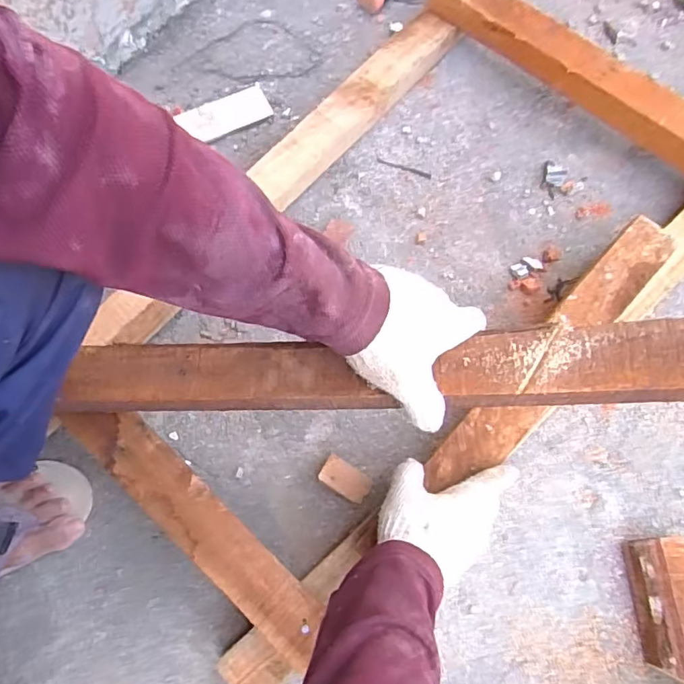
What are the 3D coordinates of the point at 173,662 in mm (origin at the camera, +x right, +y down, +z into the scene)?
(-168, 320, 476)

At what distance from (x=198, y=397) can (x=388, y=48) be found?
59.5cm

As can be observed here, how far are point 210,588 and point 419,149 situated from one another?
62.1 cm

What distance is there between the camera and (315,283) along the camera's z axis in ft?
1.08

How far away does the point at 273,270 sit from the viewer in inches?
12.83

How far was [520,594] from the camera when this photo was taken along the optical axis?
0.53 metres

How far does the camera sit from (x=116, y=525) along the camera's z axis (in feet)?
1.73

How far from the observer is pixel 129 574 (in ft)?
1.66

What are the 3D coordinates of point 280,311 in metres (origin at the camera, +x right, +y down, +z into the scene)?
(-0.044, -0.019, 0.364)

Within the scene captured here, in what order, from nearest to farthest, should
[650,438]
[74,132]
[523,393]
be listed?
[74,132] < [523,393] < [650,438]

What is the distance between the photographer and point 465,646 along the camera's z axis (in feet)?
1.64

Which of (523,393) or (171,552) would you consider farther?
(171,552)

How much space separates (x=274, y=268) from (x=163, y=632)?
40.0 cm

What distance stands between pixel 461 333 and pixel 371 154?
1.346 ft

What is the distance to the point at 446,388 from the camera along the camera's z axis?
0.41 m

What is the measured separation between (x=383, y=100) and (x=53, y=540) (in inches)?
26.45

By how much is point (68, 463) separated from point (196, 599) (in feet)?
0.67

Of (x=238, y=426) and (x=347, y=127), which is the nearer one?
(x=238, y=426)

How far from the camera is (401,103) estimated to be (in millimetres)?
786

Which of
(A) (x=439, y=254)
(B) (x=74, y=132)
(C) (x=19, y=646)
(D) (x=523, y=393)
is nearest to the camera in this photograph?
(B) (x=74, y=132)

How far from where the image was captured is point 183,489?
1.562 feet

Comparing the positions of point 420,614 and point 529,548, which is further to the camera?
point 529,548

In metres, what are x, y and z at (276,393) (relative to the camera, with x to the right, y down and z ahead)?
(-0.056, 0.045, 0.427)
